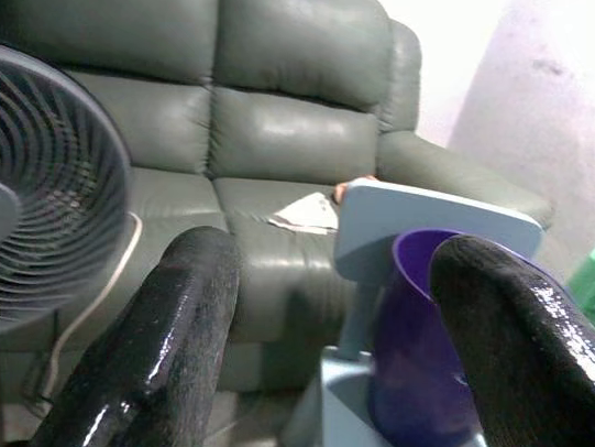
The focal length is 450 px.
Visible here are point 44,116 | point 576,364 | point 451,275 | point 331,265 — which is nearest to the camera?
point 576,364

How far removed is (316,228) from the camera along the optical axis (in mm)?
1021

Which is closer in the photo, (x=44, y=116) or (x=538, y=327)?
(x=538, y=327)

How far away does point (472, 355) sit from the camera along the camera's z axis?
82 millimetres

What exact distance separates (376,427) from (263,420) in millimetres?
365

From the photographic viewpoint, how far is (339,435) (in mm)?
741

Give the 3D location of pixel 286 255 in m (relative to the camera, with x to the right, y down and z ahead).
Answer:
(-0.020, 0.064, 0.886)

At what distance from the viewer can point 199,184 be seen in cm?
112.5

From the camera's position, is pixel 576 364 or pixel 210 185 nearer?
pixel 576 364

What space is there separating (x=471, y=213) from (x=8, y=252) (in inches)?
27.01

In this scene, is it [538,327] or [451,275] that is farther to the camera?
[451,275]

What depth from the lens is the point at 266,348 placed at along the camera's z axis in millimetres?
916

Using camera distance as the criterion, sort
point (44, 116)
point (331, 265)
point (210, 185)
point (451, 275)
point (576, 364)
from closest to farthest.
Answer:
point (576, 364)
point (451, 275)
point (44, 116)
point (331, 265)
point (210, 185)

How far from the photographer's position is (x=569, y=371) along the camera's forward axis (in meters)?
0.058

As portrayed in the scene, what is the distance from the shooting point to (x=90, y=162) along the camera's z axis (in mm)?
387

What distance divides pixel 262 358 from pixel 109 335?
35.86 inches

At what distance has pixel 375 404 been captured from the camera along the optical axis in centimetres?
74.8

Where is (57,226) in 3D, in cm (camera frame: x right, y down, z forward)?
(-21.5, 0.2, 40.2)

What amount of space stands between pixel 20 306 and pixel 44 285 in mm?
27

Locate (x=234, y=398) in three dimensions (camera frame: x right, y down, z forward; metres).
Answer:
(-0.148, 0.417, 1.072)

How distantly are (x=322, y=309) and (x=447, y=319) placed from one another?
0.797m

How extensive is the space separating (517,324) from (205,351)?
1.92 inches

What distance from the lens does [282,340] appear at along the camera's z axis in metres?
0.902
